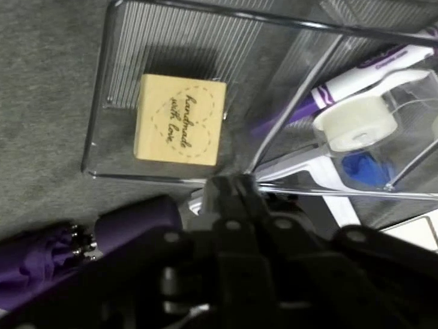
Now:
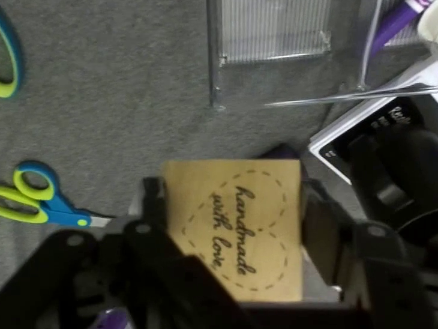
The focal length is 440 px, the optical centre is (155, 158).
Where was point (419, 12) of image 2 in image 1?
[320, 108]
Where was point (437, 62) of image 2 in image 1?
[326, 155]
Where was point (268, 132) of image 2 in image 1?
[151, 184]
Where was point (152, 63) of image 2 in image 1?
[29, 105]
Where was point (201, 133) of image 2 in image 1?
[78, 177]
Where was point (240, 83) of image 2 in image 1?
[130, 139]
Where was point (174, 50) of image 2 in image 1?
[59, 97]
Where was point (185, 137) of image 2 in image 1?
[59, 178]
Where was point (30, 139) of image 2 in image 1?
out of view
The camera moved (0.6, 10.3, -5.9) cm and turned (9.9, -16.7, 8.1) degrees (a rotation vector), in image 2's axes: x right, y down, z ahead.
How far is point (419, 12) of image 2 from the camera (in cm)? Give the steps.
Same point in image 1: (320, 108)
Lens distortion: small
Without the rotation = (320, 108) rotated by (-9.9, 16.7, -8.1) degrees = (481, 146)
Disparity in y = 146 - 12 = 134 px
Pixels from centre = 146 - 158 = -12 px
Depth = (focal length * move down - pixels from centre * move ahead) / disparity = (440 * 10.3 - (-12) * (-5.9)) / 134 = (4532 - 70.8) / 134 = 4461.2 / 134 = 33.3 cm
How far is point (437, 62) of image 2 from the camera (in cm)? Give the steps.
Same point in image 1: (326, 155)
Lens distortion: small
Without the rotation = (326, 155) rotated by (-9.9, 16.7, -8.1) degrees = (504, 199)
Disparity in y = 199 - 62 = 137 px
Pixels from centre = 199 - 158 = 41 px
Depth = (focal length * move down - pixels from centre * move ahead) / disparity = (440 * 10.3 - 41 * (-5.9)) / 137 = (4532 - (-241.9)) / 137 = 4773.9 / 137 = 34.8 cm
